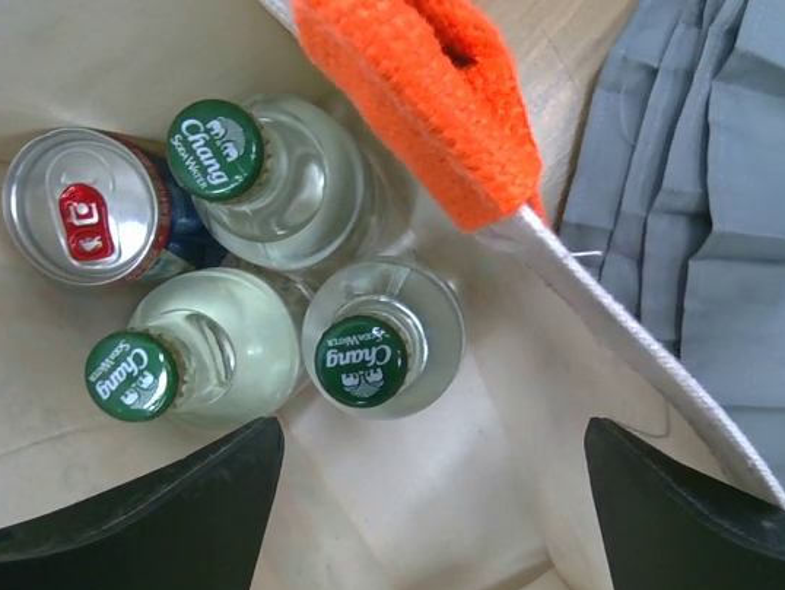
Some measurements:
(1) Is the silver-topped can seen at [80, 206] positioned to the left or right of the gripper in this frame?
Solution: left
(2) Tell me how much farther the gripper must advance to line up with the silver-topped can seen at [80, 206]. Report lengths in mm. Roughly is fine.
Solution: 79 millimeters
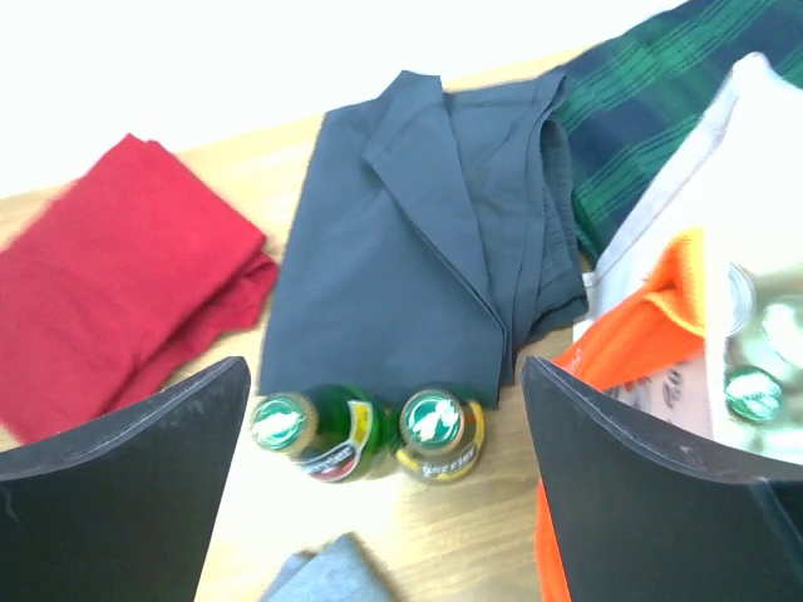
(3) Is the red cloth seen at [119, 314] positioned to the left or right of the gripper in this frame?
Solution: left
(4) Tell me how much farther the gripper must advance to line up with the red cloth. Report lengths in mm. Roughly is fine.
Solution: 189 millimeters
